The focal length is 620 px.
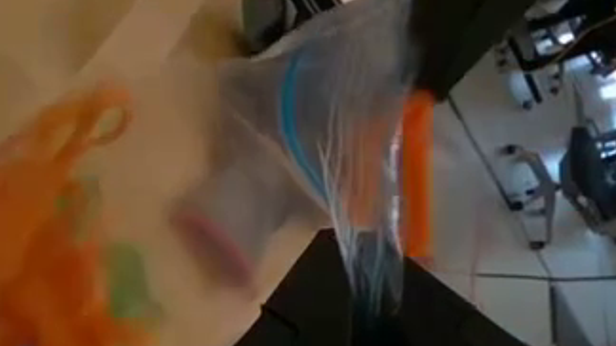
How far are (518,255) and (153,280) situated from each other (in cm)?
368.0

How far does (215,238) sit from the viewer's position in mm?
453

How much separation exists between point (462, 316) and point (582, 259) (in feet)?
15.352

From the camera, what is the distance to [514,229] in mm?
3838

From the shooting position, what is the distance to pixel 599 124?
14.219 feet

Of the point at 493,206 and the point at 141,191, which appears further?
the point at 493,206

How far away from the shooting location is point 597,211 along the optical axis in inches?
157.12

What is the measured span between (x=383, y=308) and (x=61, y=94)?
337mm

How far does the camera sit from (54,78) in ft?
1.198

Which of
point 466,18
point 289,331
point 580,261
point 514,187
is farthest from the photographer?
point 580,261

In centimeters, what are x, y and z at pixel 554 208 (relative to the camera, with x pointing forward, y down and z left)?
(405.7, 22.4, -159.1)

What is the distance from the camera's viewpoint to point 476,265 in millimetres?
3195

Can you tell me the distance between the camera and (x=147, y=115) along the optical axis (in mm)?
423

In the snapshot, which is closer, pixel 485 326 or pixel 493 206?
pixel 485 326

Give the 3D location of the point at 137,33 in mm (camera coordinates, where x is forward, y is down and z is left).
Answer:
(434, -100, 122)

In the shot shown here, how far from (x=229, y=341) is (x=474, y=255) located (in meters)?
2.912

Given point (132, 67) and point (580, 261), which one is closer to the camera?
point (132, 67)

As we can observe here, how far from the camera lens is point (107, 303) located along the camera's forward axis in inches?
14.12

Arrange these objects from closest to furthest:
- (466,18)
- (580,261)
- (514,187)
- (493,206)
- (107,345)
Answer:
(466,18) < (107,345) < (493,206) < (514,187) < (580,261)

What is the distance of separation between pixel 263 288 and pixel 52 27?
247mm

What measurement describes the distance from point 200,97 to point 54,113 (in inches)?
5.34

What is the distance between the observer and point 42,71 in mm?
360

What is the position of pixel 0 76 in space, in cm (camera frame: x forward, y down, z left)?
(33.6, -5.4, 17.2)
